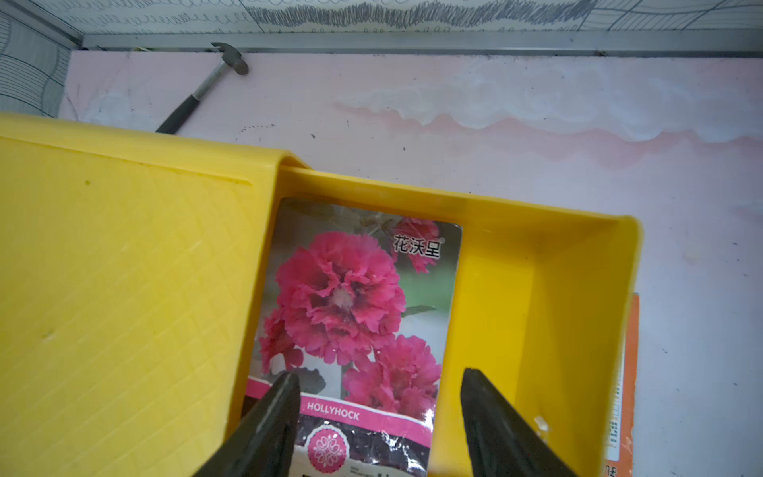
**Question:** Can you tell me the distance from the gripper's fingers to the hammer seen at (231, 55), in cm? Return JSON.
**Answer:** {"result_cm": 44.0}

